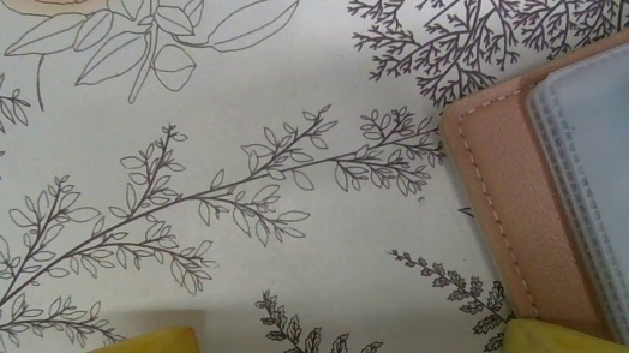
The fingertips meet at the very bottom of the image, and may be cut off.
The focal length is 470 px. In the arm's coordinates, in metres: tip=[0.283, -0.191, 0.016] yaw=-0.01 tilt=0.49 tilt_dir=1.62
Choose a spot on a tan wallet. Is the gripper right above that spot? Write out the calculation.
Tan wallet: at (495, 148)
Where the gripper would land: (351, 343)
Error right in the picture ≈ 0.028 m
Error up in the picture ≈ 0.039 m
Picture right, in the arm's axes = (cos(yaw), sin(yaw)) = (cos(-0.01), sin(-0.01)) = (1.000, -0.010)
Picture up, in the arm's axes = (-sin(yaw), cos(yaw)) = (0.010, 1.000)
Move = error right × picture right + error up × picture up = 0.028 × (1.000, -0.010) + 0.039 × (0.010, 1.000) = (0.028, 0.039) m
Goal = tip + move = (0.283, -0.191) + (0.028, 0.039) = (0.311, -0.152) m
Length of the move = √(0.028² + 0.039²) = 0.048 m
Lined up (within 0.02 m)? 0.048 ≥ 0.02, so no
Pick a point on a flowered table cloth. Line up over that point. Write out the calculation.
Flowered table cloth: at (209, 76)
Where the gripper would land: (351, 343)
Error right in the picture ≈ -0.029 m
Error up in the picture ≈ 0.056 m
Picture right, in the arm's axes = (cos(yaw), sin(yaw)) = (cos(-0.01), sin(-0.01)) = (1.000, -0.010)
Picture up, in the arm's axes = (-sin(yaw), cos(yaw)) = (0.010, 1.000)
Move = error right × picture right + error up × picture up = -0.029 × (1.000, -0.010) + 0.056 × (0.010, 1.000) = (-0.028, 0.056) m
Goal = tip + move = (0.283, -0.191) + (-0.028, 0.056) = (0.255, -0.135) m
Length of the move = √((-0.028)² + 0.056²) = 0.063 m
Lined up already (within 0.02 m)? 0.063 ≥ 0.02, so no
